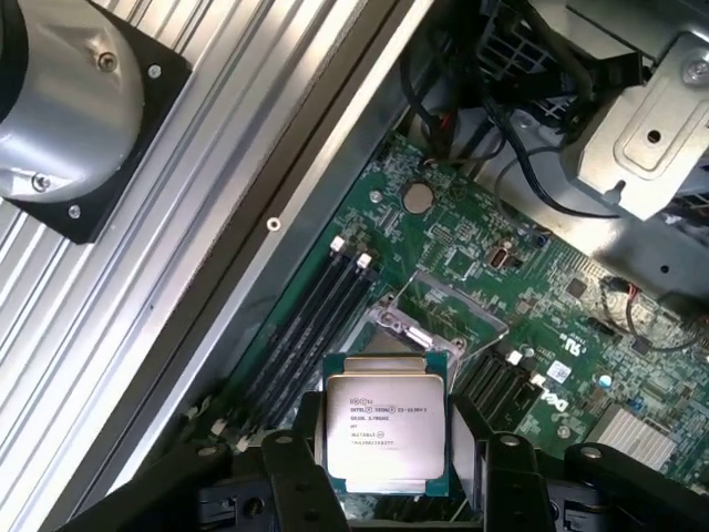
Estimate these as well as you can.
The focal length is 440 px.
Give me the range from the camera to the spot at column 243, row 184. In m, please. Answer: 0.330
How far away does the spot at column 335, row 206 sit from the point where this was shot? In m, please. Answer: 0.296
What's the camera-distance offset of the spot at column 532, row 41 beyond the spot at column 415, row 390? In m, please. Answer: 0.090
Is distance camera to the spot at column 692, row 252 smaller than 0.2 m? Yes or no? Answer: No.
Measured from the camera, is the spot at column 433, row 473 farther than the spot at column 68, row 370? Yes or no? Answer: No.
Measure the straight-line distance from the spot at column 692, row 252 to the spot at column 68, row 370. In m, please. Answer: 0.477
